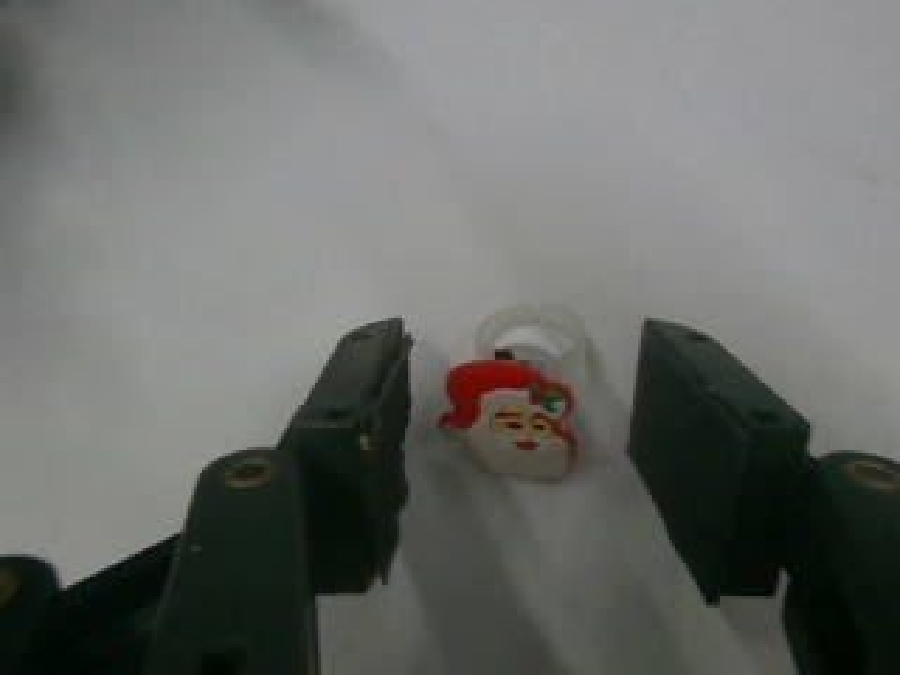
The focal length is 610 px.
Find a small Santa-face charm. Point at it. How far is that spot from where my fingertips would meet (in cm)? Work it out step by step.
Where the fingertips would meet: pixel (508, 372), depth ≈ 11.2 cm
Small Santa-face charm: pixel (513, 406), depth ≈ 9.3 cm
Ahead = object depth - fingertip depth = 9.3 - 11.2 = -1.9 cm
Right of the fingertips ≈ -0.1 cm
Down from the fingertips ≈ 0.4 cm
Total distance = √(ahead² + right² + down²) = √((-1.9)² + (-0.1)² + 0.4²) = 1.9 cm
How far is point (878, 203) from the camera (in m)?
0.13
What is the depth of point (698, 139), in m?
0.14
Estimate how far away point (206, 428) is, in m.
0.12
